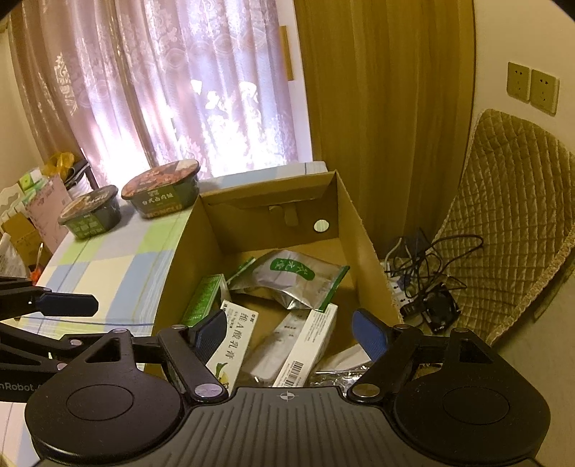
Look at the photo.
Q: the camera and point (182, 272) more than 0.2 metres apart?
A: yep
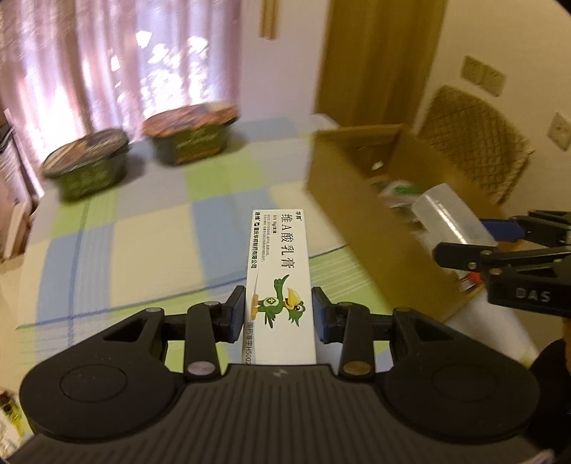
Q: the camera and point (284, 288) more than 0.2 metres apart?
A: nope
